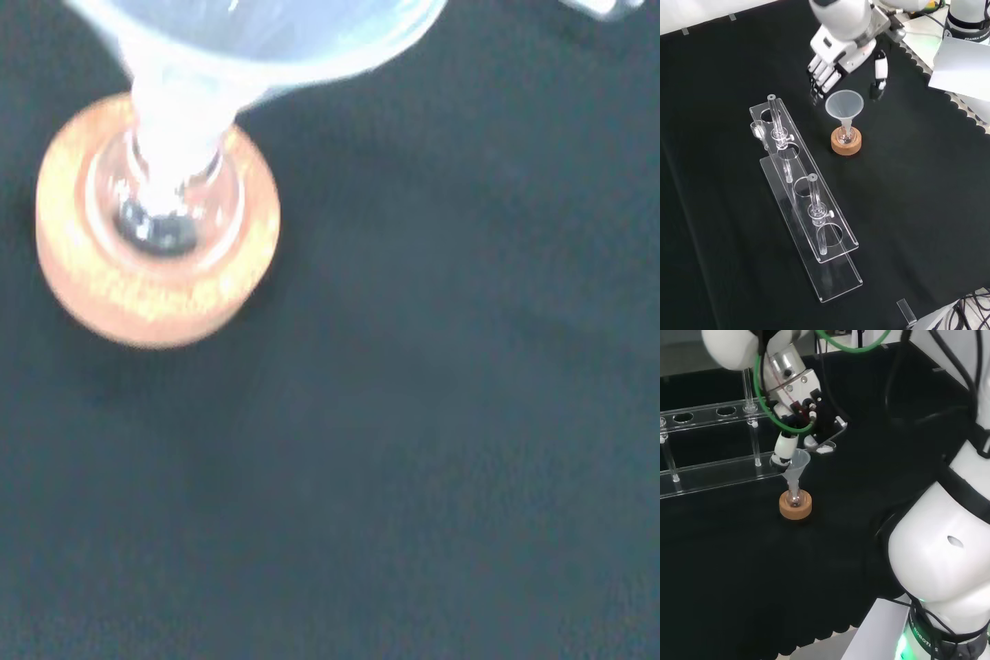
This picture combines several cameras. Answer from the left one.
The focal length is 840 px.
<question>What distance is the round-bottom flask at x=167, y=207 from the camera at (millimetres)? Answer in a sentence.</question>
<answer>The round-bottom flask at x=167, y=207 appears at a camera distance of 255 mm.</answer>
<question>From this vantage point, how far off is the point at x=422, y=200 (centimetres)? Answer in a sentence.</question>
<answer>The z-distance from the camera to the point at x=422, y=200 is 34.3 cm.</answer>
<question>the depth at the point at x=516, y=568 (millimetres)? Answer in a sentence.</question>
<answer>Along the camera's viewing axis, the point at x=516, y=568 is 311 mm out.</answer>
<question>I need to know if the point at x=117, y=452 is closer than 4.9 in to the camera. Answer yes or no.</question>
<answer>no</answer>
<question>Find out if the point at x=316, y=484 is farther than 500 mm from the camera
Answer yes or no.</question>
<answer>no</answer>
